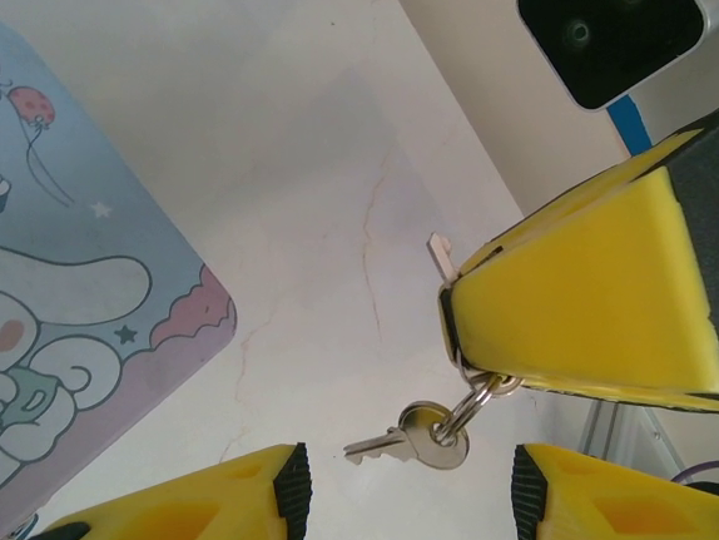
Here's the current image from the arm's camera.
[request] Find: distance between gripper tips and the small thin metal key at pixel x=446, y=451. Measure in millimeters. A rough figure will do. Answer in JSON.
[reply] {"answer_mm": 8}
